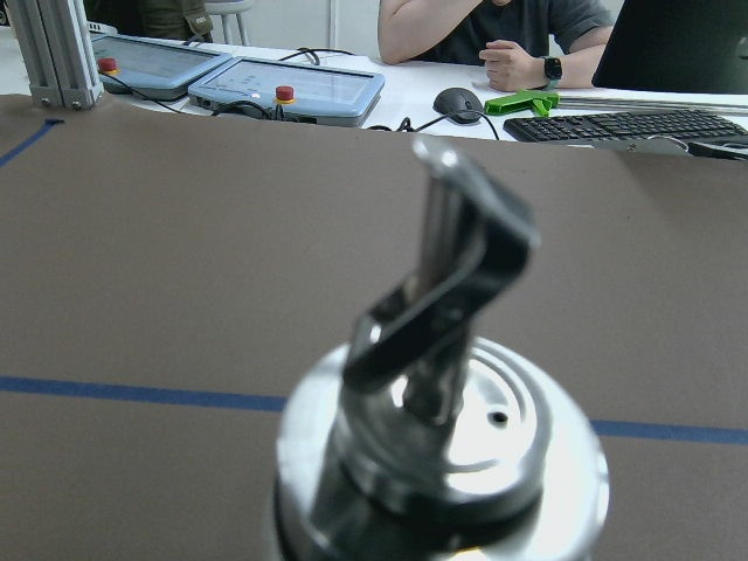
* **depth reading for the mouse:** 949mm
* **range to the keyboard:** 933mm
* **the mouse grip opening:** 91mm
